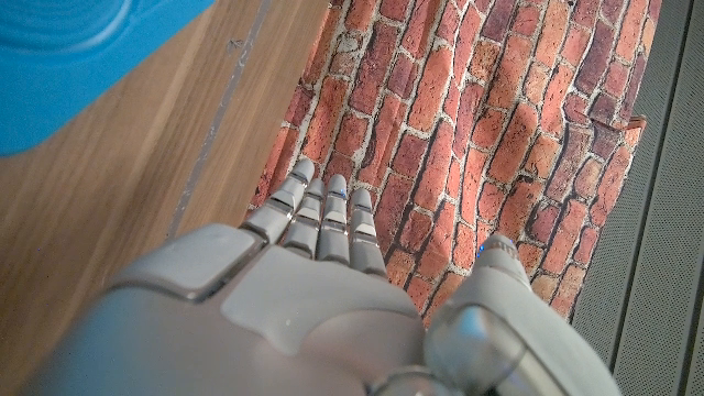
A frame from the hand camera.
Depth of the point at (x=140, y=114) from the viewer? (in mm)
164 mm
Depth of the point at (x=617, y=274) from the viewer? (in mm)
1050 mm
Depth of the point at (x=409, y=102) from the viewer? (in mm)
543 mm
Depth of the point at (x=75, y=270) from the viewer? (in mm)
157 mm
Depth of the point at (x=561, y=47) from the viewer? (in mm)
615 mm
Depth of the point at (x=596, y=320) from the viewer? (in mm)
1062 mm
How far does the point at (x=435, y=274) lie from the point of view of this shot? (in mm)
577 mm
